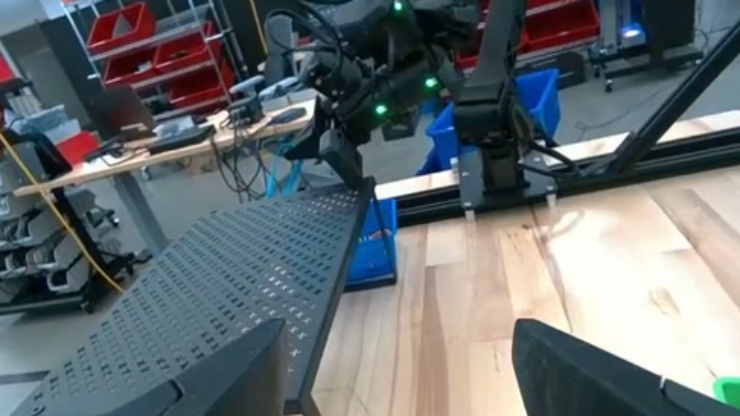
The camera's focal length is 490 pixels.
Input: Is the claim 'the green basket at <733, 389> is not on the right side of the photo' correct?
Output: No.
Input: Nudging the green basket at <733, 389> so it sits further from the image's vertical centre line means moving it which way, left or right?
Output: Right.
